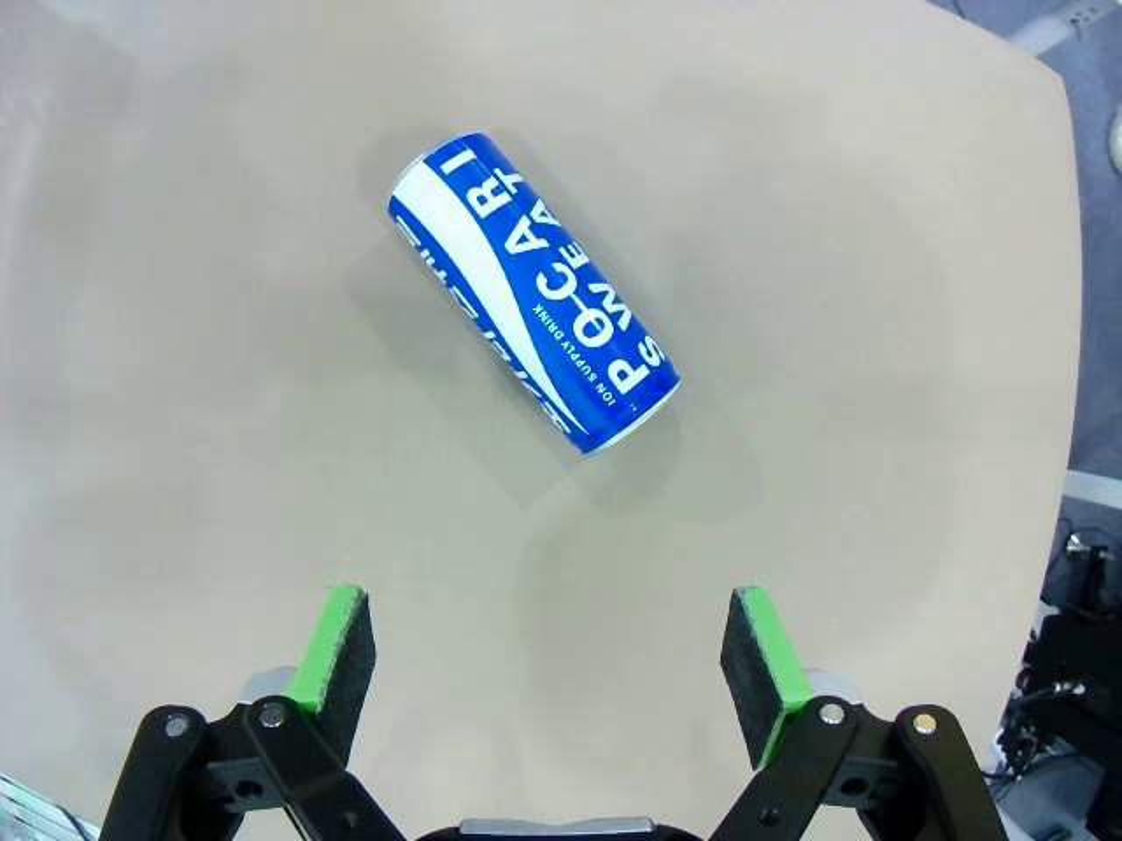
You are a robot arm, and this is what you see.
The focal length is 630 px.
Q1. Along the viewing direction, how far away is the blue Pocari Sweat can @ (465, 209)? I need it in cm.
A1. Approx. 22.3 cm

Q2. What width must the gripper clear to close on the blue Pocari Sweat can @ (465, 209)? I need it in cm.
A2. Approx. 4.9 cm

